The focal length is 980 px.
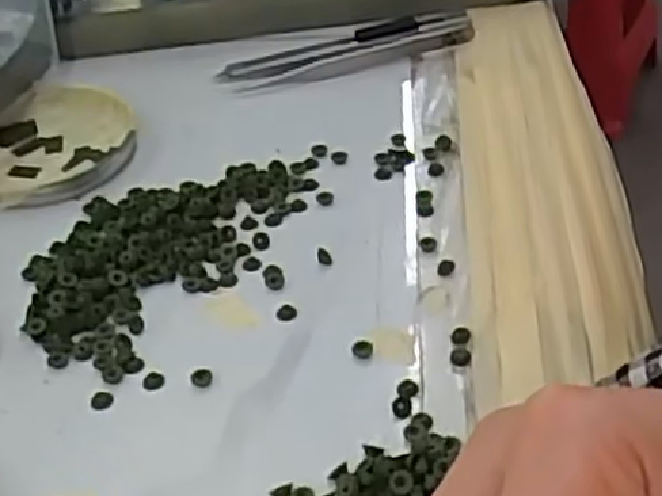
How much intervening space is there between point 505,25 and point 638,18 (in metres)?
1.42

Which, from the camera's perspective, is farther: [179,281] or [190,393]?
[179,281]

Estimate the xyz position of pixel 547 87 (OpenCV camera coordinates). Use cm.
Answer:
(10.2, -7.6, 45.6)

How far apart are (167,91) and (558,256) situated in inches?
8.35

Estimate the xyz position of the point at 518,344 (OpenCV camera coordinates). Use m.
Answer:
(0.065, 0.033, 0.333)

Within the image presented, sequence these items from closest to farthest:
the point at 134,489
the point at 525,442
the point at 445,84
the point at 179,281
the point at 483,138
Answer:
the point at 525,442 → the point at 134,489 → the point at 179,281 → the point at 483,138 → the point at 445,84

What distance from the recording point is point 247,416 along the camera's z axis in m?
0.32

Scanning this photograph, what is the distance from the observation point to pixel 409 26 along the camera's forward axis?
49.8cm

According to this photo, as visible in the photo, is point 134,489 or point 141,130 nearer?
point 134,489

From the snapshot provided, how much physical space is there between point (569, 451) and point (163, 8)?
0.39 m

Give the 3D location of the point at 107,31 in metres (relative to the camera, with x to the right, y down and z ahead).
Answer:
(-0.112, -0.110, 0.508)

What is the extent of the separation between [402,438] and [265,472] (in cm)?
4.4

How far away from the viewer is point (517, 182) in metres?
0.40

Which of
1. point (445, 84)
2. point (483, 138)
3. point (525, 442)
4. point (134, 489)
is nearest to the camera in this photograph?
point (525, 442)

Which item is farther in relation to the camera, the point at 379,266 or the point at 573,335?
the point at 379,266

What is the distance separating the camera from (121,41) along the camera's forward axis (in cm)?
51.4

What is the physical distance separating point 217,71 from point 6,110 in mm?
100

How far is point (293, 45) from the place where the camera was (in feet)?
1.67

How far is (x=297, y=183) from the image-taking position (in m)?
0.42

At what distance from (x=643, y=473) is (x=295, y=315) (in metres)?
0.20

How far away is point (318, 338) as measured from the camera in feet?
1.14

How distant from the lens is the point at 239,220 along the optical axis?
0.40 meters

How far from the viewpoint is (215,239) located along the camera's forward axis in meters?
0.39
